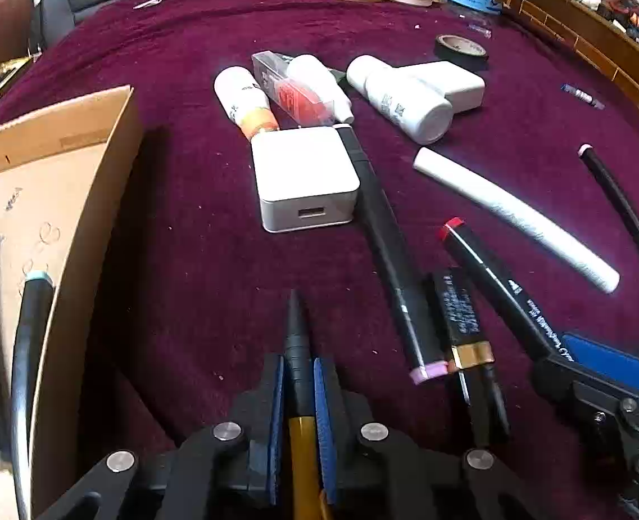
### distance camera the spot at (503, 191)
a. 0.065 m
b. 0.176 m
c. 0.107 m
b

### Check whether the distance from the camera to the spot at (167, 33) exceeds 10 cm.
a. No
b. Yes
b

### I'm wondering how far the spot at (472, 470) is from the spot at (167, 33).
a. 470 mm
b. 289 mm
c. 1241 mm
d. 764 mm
a

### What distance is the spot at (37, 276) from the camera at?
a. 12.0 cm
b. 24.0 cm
a

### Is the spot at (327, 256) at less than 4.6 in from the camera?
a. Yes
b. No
b

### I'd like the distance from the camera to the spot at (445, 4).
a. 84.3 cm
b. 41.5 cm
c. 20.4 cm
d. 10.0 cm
b

